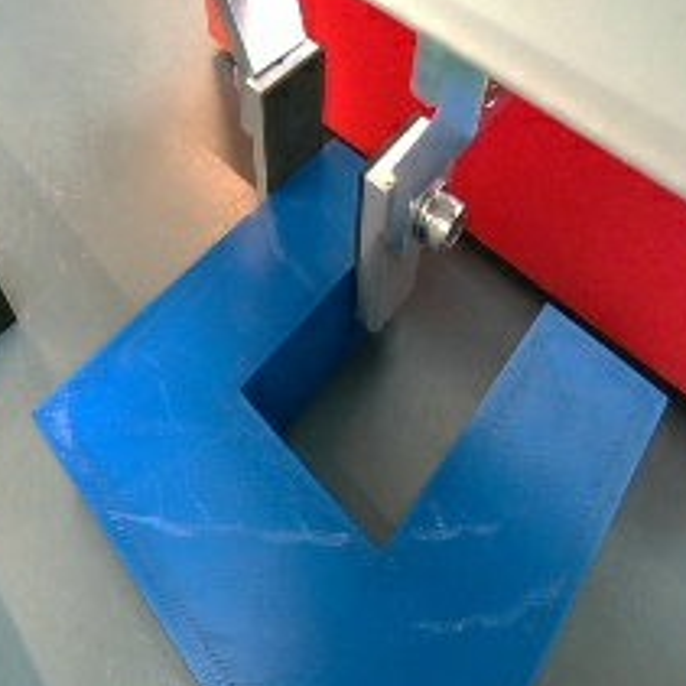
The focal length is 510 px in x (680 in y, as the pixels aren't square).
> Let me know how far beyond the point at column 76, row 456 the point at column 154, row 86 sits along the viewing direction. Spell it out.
ten centimetres
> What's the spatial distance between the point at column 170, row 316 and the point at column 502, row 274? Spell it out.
eleven centimetres
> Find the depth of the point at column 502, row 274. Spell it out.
seventeen centimetres
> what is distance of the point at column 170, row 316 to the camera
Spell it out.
twelve centimetres
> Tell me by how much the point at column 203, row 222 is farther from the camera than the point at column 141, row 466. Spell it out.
seven centimetres
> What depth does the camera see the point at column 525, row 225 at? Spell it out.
sixteen centimetres
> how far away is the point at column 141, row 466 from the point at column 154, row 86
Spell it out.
fifteen centimetres
